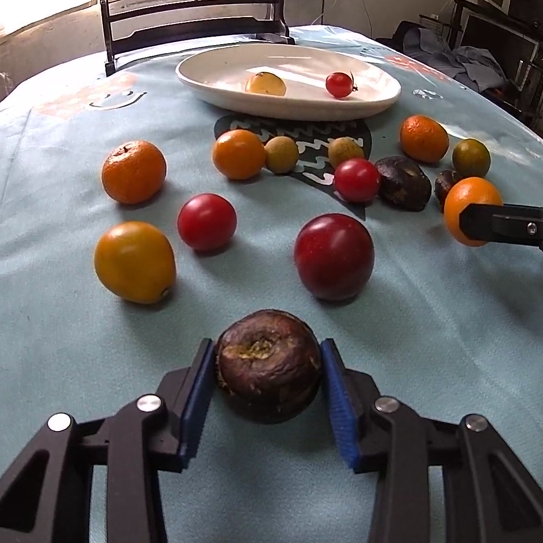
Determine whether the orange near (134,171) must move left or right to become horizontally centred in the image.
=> right
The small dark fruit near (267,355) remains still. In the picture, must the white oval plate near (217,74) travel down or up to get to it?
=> down
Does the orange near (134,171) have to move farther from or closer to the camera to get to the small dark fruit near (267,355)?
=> closer
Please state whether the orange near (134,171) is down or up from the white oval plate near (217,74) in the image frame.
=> down
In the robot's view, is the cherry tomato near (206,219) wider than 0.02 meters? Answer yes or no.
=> yes
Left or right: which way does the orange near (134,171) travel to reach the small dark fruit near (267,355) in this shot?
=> right
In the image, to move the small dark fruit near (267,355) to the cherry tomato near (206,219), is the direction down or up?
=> up
